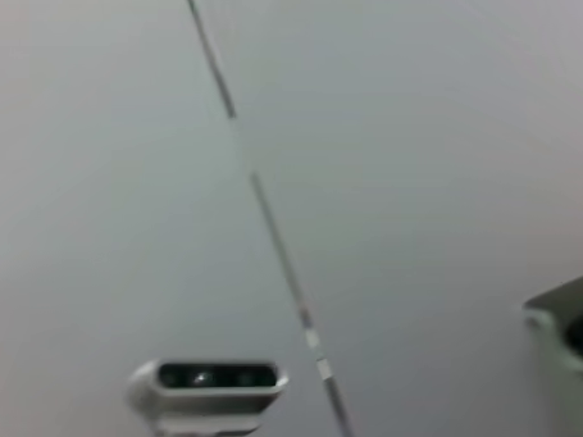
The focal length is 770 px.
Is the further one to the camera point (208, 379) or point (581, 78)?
point (581, 78)

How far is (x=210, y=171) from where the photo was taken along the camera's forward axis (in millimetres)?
754

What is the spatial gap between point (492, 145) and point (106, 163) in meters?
0.379

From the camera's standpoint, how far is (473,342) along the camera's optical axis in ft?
2.547

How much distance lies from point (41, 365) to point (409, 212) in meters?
0.389

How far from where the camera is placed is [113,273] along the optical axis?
0.752m

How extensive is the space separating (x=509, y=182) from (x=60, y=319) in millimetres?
461

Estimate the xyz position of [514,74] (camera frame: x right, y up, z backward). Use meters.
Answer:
(0.221, 0.142, -0.777)

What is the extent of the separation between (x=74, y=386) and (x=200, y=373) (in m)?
0.329

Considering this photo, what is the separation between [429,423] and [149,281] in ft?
1.022

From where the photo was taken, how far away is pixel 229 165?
75.5cm

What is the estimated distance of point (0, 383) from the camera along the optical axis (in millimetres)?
751

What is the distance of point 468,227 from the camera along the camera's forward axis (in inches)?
30.49

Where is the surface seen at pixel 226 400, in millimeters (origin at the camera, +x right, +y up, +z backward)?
(-39, -110, -468)

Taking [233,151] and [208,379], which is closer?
[208,379]

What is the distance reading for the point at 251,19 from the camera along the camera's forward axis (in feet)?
2.473

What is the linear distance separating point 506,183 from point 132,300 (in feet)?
1.269

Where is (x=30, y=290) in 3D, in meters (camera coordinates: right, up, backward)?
(-0.252, -0.069, -0.750)

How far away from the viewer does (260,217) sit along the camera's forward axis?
2.488ft

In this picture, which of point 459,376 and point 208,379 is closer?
point 208,379

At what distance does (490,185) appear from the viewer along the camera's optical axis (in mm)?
776
